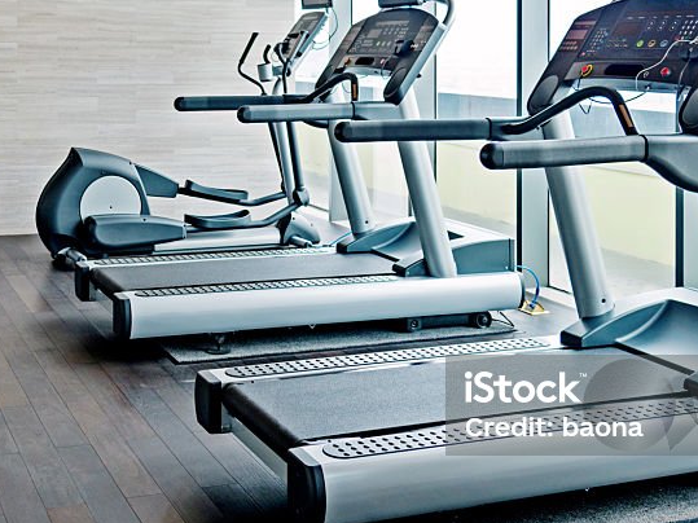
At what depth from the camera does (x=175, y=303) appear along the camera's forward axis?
4.73 metres

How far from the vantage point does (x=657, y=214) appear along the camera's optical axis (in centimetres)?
838

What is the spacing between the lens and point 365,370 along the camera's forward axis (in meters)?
3.65

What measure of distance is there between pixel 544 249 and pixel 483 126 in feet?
8.17

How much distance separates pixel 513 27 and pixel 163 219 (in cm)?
197

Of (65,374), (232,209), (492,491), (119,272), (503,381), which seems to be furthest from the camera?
(232,209)

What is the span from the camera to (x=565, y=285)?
233 inches

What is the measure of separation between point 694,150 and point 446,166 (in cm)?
590

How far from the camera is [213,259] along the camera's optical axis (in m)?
5.60

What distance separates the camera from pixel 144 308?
4651mm

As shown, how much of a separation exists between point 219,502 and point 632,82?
5.15 ft

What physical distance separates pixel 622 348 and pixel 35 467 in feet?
5.86

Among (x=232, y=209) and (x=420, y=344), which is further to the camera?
(x=232, y=209)

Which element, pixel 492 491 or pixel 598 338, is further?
pixel 598 338

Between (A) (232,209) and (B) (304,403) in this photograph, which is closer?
(B) (304,403)

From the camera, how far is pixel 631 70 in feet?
11.2

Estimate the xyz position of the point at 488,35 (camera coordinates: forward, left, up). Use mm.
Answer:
(6436, -714, 1155)

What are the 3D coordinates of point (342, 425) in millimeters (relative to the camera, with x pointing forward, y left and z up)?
(3097, 16, -403)

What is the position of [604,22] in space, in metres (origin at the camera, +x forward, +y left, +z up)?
(3.60, -0.73, 0.68)

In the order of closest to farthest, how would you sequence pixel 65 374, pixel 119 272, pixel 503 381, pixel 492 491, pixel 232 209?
1. pixel 492 491
2. pixel 503 381
3. pixel 65 374
4. pixel 119 272
5. pixel 232 209

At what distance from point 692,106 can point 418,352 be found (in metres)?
1.24

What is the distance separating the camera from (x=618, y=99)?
325 centimetres

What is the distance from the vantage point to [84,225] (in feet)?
20.2
